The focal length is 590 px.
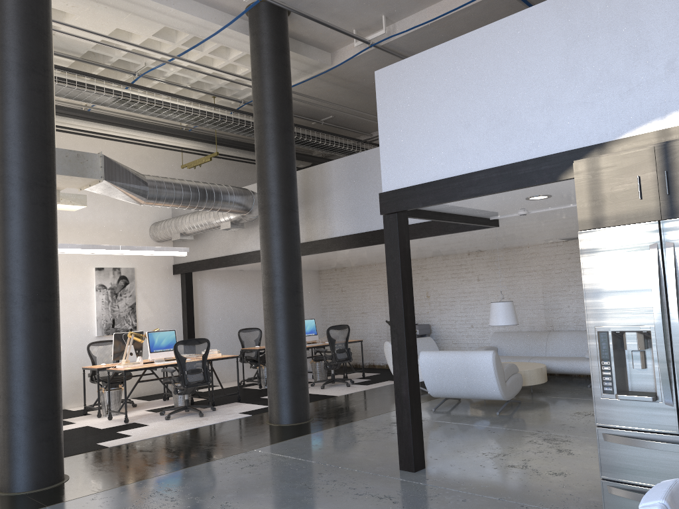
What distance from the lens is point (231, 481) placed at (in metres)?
4.98

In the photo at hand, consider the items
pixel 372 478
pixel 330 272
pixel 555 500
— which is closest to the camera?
pixel 555 500

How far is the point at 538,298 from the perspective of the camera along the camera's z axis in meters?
10.3

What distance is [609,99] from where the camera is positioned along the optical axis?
3869mm

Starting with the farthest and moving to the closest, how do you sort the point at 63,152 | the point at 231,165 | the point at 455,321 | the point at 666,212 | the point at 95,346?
the point at 231,165 > the point at 455,321 > the point at 95,346 > the point at 63,152 > the point at 666,212

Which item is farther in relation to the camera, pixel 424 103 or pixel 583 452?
pixel 583 452

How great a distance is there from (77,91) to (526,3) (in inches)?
239

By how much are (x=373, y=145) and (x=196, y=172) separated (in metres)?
3.76

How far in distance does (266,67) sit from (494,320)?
4.75m

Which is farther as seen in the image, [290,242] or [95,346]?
[95,346]

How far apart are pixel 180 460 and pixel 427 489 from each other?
2625 mm

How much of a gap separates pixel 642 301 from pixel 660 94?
144cm

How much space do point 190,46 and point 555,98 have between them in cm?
595

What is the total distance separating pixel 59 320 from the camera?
543 cm

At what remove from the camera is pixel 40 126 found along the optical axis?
17.6ft

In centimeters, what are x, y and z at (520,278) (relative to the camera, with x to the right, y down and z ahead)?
(326, 26, 1057)

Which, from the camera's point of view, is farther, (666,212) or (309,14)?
(309,14)

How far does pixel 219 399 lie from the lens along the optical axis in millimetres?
9608

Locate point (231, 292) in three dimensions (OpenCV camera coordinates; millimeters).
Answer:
(-2254, 604, 12224)

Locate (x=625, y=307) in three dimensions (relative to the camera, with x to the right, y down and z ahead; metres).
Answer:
(1.53, 0.24, 3.14)

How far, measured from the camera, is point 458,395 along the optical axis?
743cm

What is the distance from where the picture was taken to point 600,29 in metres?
3.91

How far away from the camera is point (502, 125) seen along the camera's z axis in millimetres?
4395
